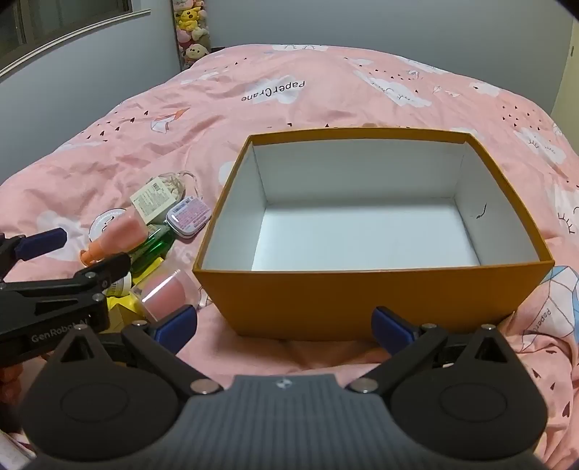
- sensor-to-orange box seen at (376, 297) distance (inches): 7.5
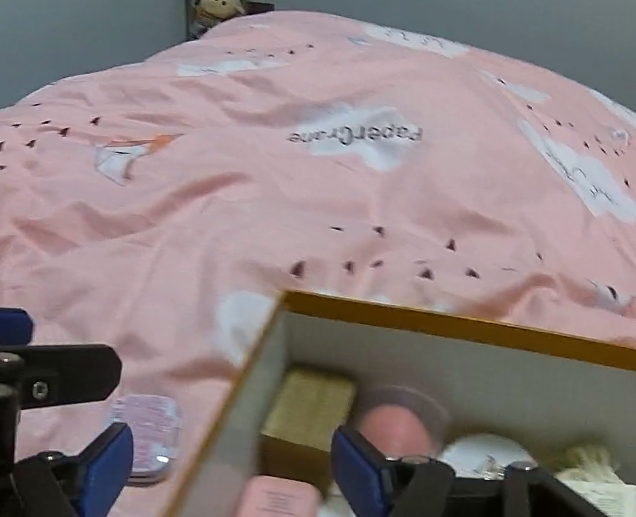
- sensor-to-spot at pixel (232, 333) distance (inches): 13.7
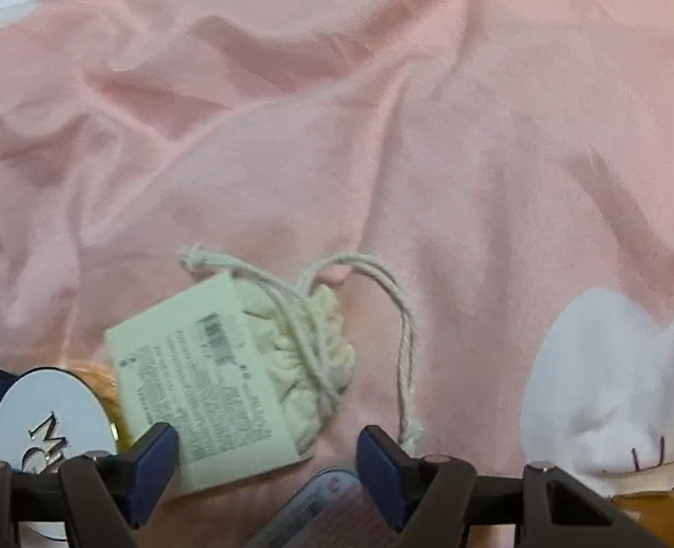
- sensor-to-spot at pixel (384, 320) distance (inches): 6.4
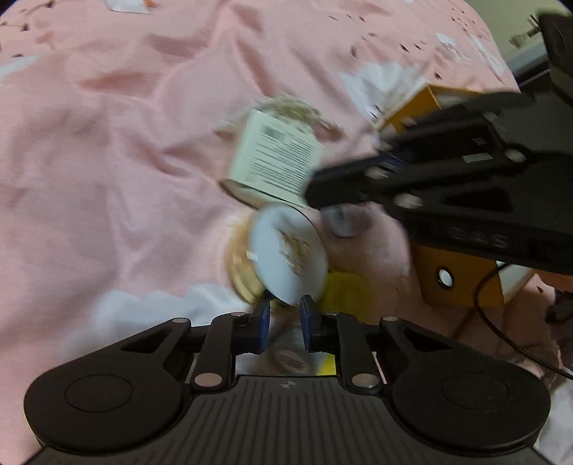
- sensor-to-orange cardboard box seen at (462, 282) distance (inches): 8.9
